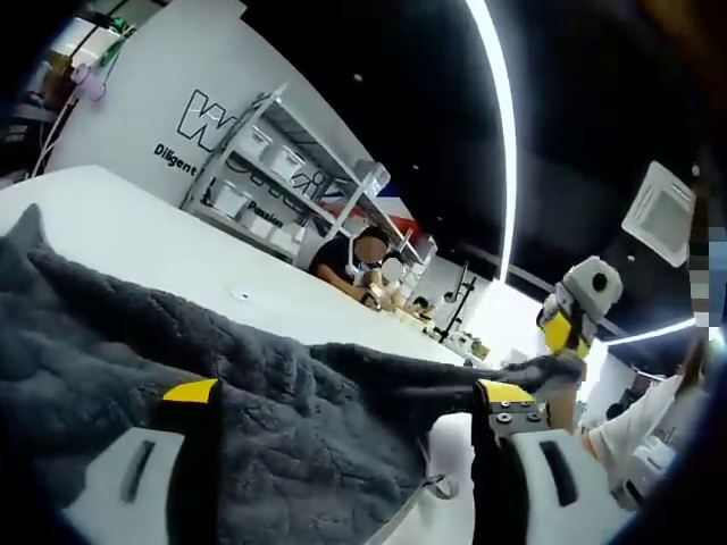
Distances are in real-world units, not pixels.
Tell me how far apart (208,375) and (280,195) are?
2.901 metres

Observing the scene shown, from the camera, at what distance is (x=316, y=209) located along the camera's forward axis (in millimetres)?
2416

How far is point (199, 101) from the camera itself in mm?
1484

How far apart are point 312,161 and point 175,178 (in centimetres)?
170.7

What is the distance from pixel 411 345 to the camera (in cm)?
91.3

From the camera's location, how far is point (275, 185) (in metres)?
2.589

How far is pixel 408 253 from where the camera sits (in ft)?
16.160

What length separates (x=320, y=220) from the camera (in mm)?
3313

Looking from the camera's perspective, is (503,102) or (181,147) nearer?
(503,102)

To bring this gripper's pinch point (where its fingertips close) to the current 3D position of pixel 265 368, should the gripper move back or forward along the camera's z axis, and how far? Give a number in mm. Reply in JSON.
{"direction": "forward", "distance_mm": 40}

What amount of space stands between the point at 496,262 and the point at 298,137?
506.6 centimetres

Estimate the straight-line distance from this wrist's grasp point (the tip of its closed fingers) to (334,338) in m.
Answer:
0.340

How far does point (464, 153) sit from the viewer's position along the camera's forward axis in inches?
100.67

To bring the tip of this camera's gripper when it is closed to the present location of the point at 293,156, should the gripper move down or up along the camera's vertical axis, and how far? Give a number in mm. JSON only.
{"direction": "up", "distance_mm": 1115}

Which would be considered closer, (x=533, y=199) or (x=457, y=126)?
(x=457, y=126)

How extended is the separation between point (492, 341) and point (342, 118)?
6.001 metres

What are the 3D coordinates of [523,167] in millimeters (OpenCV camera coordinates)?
(2064, -1324, 2198)

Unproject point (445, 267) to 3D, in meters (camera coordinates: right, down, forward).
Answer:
(2.618, -0.218, 6.626)

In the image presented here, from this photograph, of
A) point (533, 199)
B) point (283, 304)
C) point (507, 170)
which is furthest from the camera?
point (533, 199)

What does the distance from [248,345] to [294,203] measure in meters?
2.997

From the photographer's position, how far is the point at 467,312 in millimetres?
6021

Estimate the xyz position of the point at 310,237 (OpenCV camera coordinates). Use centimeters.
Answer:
(-34.2, -28.2, 179.2)

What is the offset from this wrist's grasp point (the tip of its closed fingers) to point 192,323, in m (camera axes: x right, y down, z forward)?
(-0.115, -0.016, 0.017)

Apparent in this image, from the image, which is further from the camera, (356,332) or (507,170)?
(507,170)

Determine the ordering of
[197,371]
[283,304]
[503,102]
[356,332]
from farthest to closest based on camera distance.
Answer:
[503,102] > [356,332] > [283,304] > [197,371]

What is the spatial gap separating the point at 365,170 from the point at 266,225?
1550 mm

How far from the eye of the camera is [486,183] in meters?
2.854
